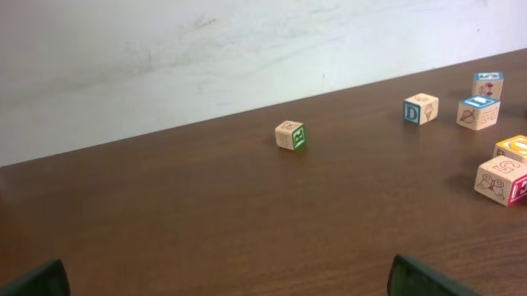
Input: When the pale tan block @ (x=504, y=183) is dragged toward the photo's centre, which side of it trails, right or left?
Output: Right.
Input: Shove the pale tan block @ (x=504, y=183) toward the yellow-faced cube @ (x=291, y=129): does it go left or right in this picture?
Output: Left.
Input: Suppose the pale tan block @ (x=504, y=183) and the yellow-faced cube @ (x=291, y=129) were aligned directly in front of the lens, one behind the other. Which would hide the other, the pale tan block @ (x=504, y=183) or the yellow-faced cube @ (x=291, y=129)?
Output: The pale tan block.
